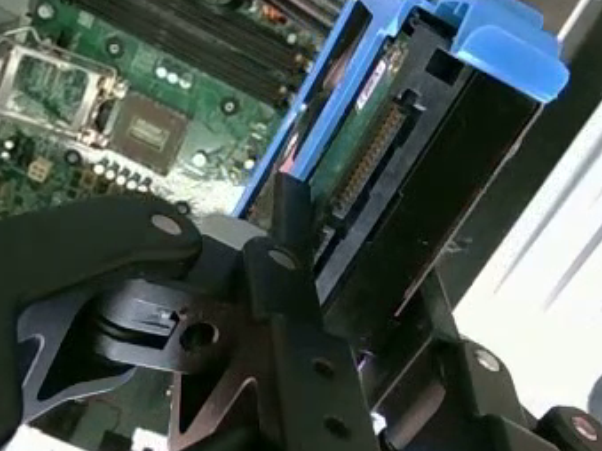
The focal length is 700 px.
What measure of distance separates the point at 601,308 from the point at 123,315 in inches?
18.34

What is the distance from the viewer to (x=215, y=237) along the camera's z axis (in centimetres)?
12.3

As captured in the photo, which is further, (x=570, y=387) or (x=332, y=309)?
(x=570, y=387)

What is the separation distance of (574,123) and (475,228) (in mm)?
55

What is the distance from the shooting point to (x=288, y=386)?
8.3 centimetres

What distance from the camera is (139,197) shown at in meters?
0.113

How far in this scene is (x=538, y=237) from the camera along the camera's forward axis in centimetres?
48.1

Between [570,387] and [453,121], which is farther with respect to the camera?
[570,387]

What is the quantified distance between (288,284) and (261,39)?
328 millimetres

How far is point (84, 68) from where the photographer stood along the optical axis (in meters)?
0.420

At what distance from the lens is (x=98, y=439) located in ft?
1.168

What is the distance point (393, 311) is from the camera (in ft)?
0.436

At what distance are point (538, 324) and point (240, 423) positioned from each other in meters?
0.457

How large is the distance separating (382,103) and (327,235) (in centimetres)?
2.6

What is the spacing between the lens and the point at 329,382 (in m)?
0.088

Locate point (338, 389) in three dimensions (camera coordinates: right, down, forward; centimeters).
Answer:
(0.5, 2.1, 8.7)

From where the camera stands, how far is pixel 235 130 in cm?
44.1

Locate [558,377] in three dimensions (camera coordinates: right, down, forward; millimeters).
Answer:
(194, 115, 524)

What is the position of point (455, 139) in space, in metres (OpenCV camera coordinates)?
(0.026, -0.014, 0.120)

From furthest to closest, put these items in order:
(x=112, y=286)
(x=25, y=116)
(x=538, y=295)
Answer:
(x=538, y=295)
(x=25, y=116)
(x=112, y=286)

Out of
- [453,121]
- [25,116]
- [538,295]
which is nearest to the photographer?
[453,121]

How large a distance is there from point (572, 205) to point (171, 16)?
281 millimetres

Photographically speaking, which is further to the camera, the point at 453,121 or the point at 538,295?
the point at 538,295
